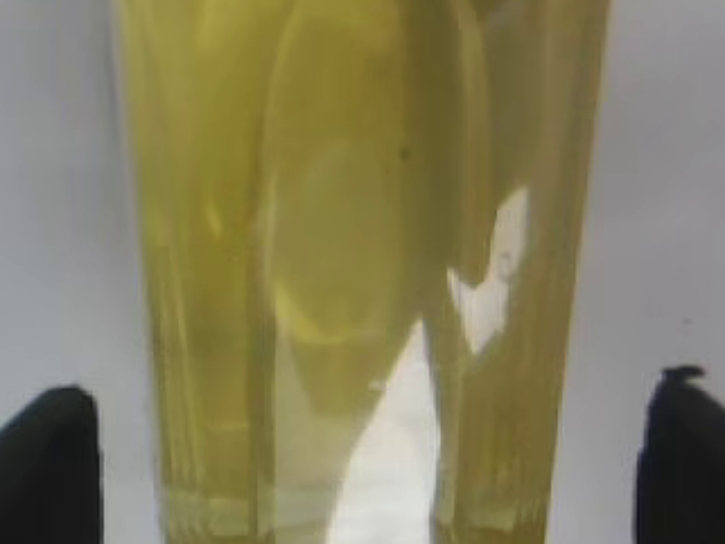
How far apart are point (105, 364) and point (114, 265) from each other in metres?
0.023

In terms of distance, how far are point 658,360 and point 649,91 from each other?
0.060 m

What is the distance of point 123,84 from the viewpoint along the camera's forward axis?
0.182 meters

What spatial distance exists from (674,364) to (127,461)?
0.111 metres

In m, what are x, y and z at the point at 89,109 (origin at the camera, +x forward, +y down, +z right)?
(0.184, -0.027, -0.046)

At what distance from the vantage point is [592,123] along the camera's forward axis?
0.191 metres

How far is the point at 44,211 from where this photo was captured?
194 mm

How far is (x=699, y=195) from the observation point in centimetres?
20.5

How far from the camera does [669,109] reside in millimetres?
195

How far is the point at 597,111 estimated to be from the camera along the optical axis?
0.627ft

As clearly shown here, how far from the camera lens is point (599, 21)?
179 millimetres

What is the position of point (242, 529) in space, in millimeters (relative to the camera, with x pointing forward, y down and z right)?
(172, 39, -18)

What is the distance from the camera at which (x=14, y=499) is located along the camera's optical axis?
0.311 ft

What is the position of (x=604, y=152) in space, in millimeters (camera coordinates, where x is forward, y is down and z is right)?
(198, -21, 43)

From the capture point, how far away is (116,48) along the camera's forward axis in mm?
179
